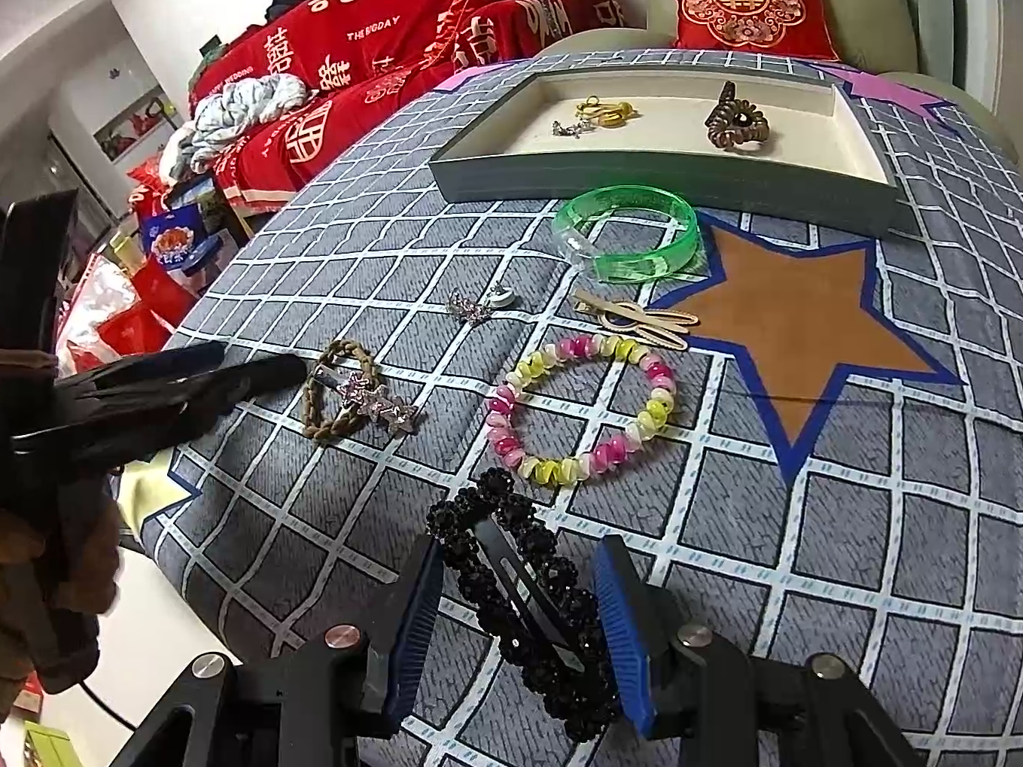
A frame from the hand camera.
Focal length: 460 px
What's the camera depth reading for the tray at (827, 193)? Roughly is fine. 18 centimeters.
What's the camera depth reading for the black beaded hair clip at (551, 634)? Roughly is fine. 11 centimeters.
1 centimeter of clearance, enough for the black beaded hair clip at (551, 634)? No.
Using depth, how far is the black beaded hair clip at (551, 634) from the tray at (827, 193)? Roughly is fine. 24 centimeters.
